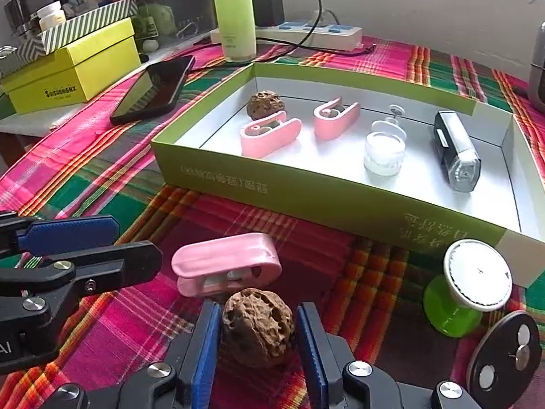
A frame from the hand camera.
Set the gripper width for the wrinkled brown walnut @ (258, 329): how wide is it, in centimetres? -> 2.6 centimetres
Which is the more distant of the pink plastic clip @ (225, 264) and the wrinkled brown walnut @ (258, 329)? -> The pink plastic clip
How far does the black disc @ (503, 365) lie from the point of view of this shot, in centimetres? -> 8.2 centimetres
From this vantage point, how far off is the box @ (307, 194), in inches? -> 5.9 inches
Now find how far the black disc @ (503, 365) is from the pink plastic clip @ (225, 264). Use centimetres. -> 12.6 centimetres
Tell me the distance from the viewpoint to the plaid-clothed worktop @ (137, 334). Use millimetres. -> 136 millimetres
